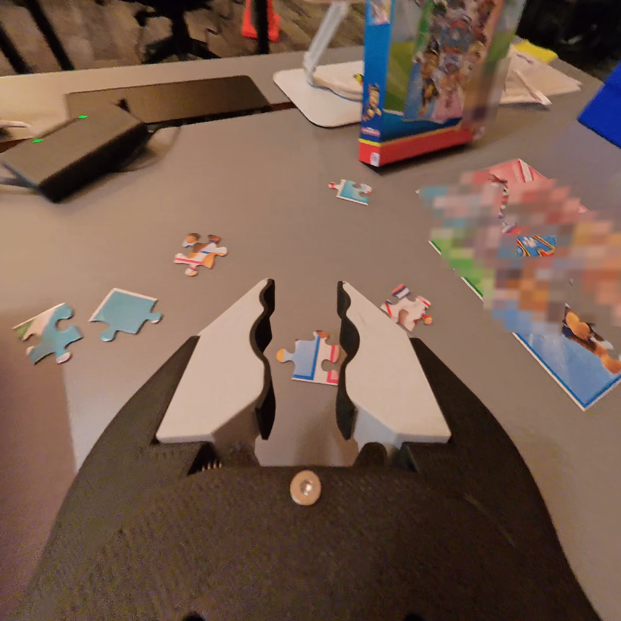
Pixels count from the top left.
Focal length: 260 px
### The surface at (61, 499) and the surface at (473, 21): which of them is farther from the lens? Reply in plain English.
The surface at (473, 21) is deeper.

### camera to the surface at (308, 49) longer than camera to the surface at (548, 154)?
yes

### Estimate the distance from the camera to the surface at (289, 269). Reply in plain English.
It's about 24.8 centimeters away.

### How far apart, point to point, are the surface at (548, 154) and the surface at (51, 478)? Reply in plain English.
It comes to 64.9 centimeters.

